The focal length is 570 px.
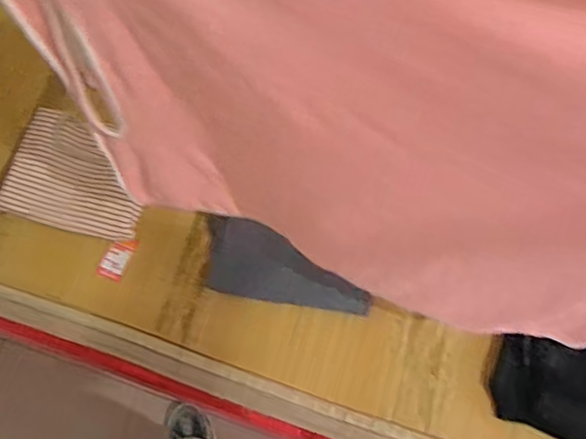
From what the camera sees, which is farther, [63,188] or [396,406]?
[63,188]

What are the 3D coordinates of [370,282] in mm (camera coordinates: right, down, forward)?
(113, 91, 908)

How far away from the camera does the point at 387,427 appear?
1.038 meters

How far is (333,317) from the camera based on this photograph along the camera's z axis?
1.095m

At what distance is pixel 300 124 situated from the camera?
605 mm

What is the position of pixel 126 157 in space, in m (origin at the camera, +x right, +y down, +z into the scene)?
(-0.252, -0.095, 0.828)

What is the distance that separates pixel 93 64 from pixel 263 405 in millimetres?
691

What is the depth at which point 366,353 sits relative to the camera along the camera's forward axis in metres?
1.076

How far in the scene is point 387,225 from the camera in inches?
29.72

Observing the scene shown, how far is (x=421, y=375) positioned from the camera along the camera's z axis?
3.498 feet

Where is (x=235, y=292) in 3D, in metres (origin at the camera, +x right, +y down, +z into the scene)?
(-0.114, 0.130, 1.086)

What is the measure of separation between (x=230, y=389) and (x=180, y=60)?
26.67 inches

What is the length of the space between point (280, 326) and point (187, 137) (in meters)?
0.460

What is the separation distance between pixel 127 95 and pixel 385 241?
0.394 meters

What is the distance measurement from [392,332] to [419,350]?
55 mm

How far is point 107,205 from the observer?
3.740 ft

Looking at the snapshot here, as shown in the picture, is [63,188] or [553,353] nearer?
[553,353]

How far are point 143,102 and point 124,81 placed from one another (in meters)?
0.040

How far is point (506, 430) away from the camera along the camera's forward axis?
1.053 metres

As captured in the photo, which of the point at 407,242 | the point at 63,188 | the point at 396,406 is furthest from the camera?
the point at 63,188

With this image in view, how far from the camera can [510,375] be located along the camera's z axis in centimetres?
105.6

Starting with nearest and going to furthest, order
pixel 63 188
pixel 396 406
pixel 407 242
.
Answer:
pixel 407 242
pixel 396 406
pixel 63 188
